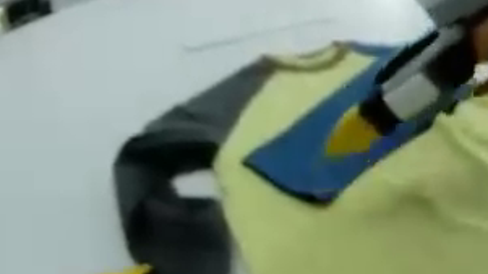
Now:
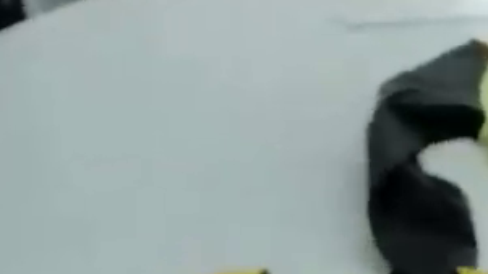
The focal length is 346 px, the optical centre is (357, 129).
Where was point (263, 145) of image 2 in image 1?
[92, 172]
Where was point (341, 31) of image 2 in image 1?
[179, 55]
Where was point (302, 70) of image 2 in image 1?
[135, 100]
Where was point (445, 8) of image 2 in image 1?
[288, 16]
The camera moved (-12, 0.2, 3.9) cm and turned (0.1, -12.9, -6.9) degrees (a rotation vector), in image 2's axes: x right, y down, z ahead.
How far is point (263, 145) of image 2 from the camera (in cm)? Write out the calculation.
In image 1: (92, 172)
Lens distortion: too large to triangulate
Depth ~ 27.6 cm
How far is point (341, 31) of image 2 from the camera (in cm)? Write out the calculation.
In image 1: (179, 55)
Lens distortion: too large to triangulate
Depth ~ 47.2 cm
